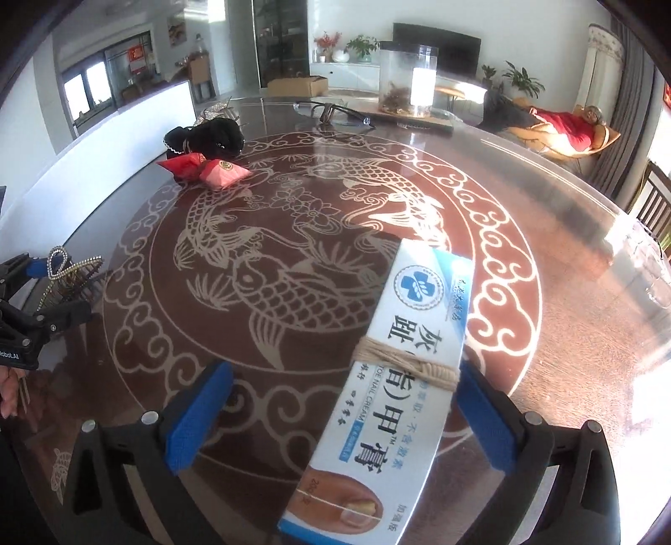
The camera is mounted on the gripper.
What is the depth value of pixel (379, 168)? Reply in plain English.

I'd say 21.7 cm.

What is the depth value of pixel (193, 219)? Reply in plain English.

I'd say 17.9 cm.

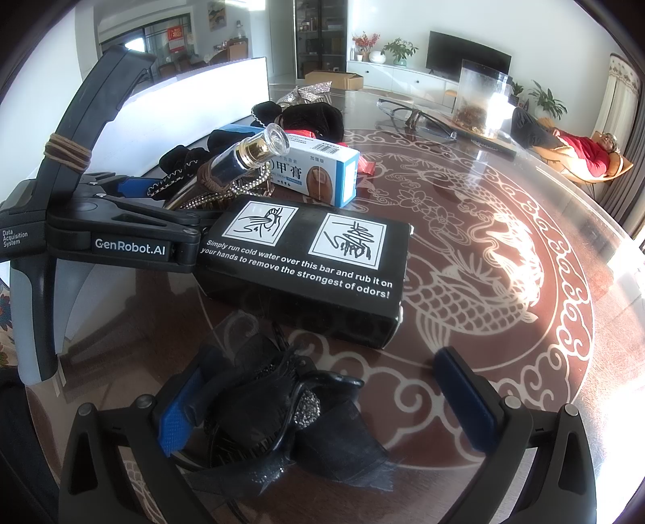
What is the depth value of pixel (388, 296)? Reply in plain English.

I'd say 9.0 cm.

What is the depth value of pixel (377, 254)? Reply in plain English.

I'd say 10.1 cm.

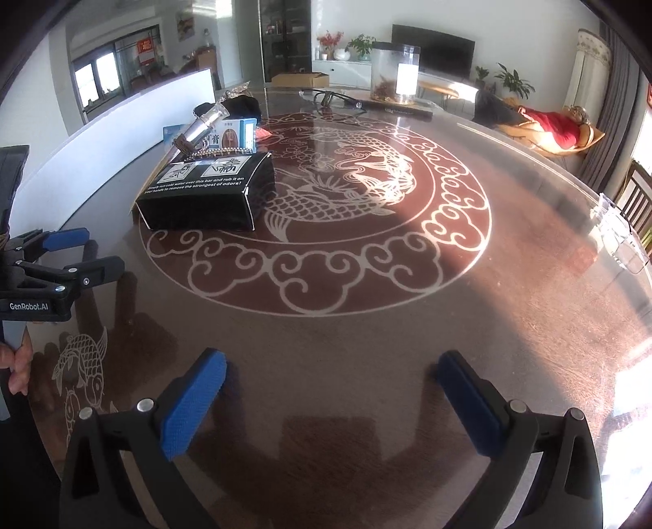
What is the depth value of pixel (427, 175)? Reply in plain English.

I'd say 21.0 cm.

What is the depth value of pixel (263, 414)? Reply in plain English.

I'd say 9.6 cm.

